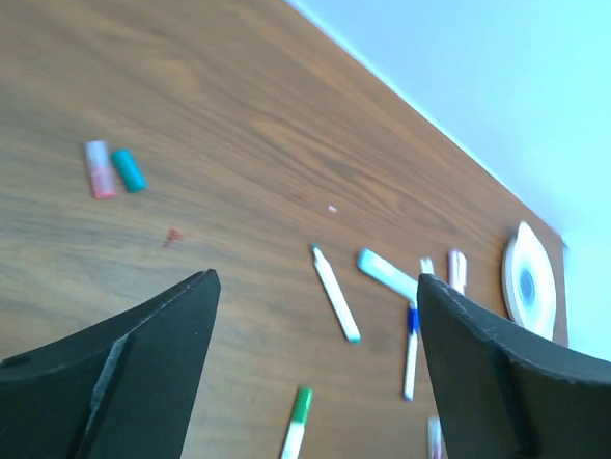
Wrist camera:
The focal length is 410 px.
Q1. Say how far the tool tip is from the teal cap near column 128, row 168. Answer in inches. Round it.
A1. 8

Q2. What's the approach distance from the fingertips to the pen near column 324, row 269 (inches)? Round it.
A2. 6

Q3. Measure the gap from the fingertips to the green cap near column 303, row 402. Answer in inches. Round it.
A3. 10

